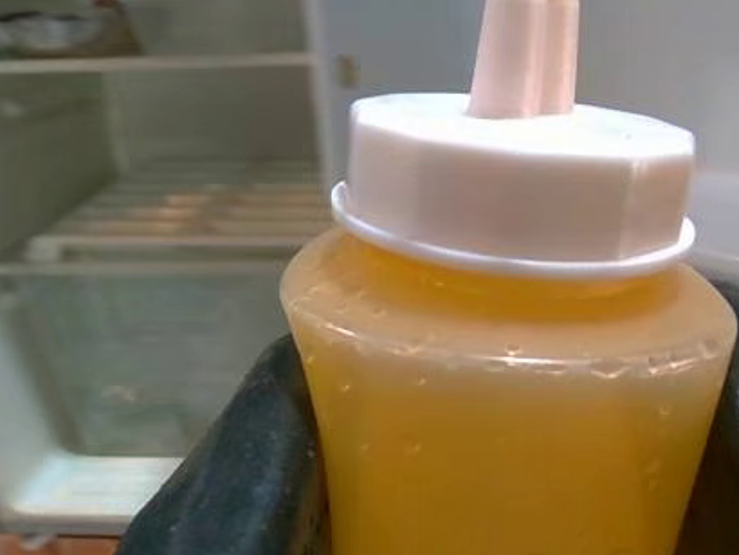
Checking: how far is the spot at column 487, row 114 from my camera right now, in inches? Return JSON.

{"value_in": 2.6}

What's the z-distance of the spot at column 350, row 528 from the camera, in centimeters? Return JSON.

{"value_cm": 7.1}

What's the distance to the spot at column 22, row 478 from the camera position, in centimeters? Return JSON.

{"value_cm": 74.6}

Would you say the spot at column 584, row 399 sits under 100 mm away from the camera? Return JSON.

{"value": true}

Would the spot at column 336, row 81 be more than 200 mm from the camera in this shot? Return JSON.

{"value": true}

